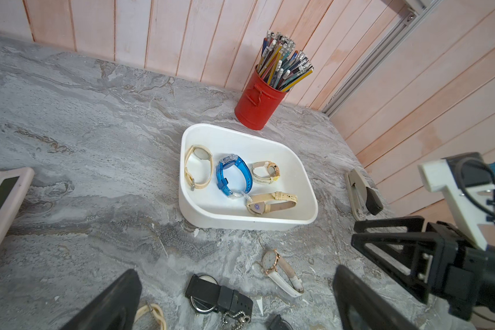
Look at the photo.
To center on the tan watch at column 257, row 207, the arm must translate right.
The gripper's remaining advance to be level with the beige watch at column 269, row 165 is 11.9 inches.
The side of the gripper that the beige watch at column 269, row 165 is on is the right.
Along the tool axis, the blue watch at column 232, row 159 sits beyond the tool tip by 10.2 inches.
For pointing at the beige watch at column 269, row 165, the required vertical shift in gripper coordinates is down.
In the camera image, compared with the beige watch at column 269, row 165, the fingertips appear lower.
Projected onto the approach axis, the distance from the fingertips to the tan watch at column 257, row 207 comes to 8.5 inches.
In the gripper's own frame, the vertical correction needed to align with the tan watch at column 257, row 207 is 5.2 inches down.
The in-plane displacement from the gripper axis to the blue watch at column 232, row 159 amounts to 0.3 inches left and 2.6 inches down.
